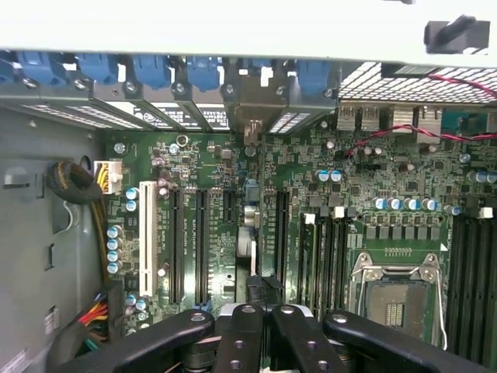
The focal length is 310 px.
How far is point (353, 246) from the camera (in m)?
0.243
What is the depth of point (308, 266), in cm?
24.2
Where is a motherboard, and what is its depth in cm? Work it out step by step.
Pixel: (345, 221)
Opposite edges: (108, 220), (453, 235)
Apparent size = sqrt((453 - 108)^2 + (235 - 220)^2) = 345 px
Physical size: about 27.5 cm
Distance = focal length * physical size / apparent size = 310 * 27.5 / 345 = 24.7 cm
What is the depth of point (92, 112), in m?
0.155
